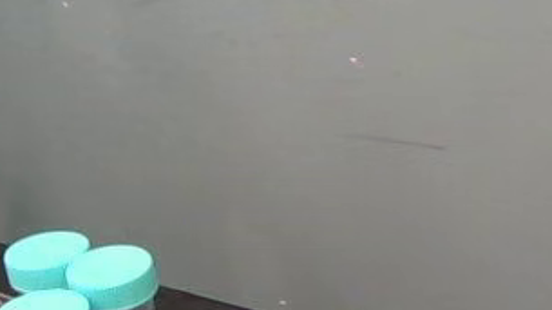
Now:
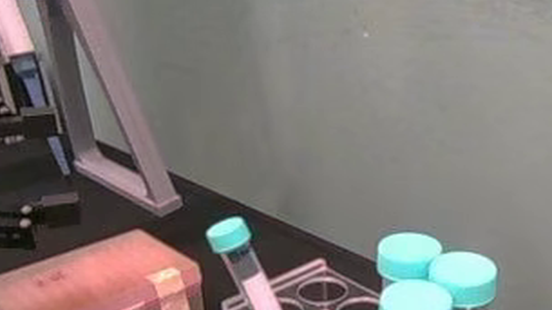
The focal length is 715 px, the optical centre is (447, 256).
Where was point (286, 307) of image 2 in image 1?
out of view
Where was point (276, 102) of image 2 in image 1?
out of view
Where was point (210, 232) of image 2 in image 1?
out of view
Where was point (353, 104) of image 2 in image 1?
[68, 85]
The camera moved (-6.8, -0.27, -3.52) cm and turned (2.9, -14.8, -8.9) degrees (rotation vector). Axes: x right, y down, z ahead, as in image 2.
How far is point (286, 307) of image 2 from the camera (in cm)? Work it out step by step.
Same point in image 1: out of view, so can't triangulate
Estimated depth ≈ 43.1 cm
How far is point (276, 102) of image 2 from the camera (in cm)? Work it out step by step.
Same point in image 1: out of view, so can't triangulate
Estimated depth ≈ 119.3 cm
